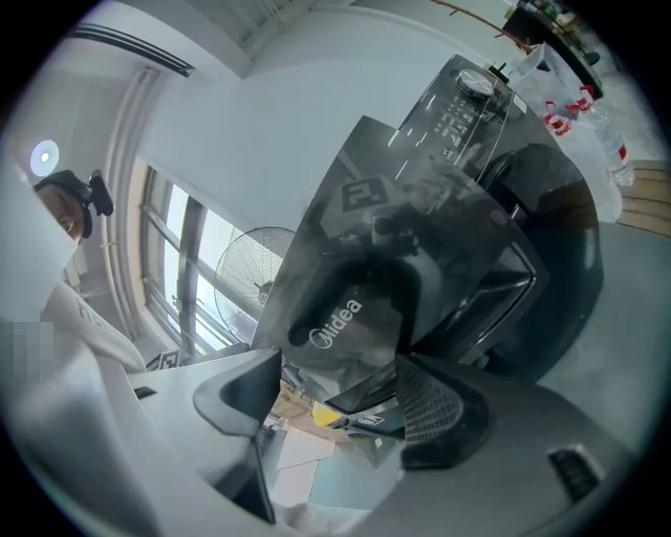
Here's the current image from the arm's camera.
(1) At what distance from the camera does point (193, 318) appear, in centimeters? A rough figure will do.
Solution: That's 199 cm.
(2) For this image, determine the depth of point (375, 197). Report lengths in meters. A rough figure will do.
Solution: Roughly 0.07 m.
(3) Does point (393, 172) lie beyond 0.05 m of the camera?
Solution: Yes
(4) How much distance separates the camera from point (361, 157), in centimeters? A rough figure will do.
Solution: Roughly 6 cm from the viewpoint.
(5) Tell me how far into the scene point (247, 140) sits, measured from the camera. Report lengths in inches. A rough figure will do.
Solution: Close to 34 in.
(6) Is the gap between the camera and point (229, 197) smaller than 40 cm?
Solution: No
